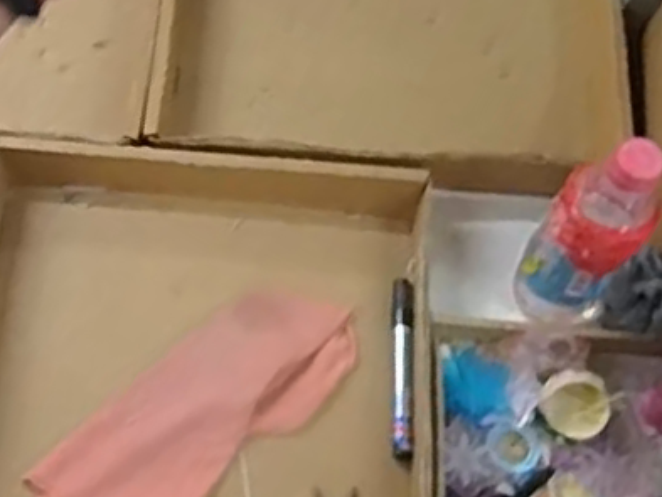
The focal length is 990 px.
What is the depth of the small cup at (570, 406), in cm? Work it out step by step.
Opposite edges: (537, 407), (611, 407)
Real size ≈ 5.4 cm
Apparent size = 611 - 537 = 74 px
Distance from the camera = focal length · real size / apparent size = 990 · 5.4 / 74 = 72.2 cm
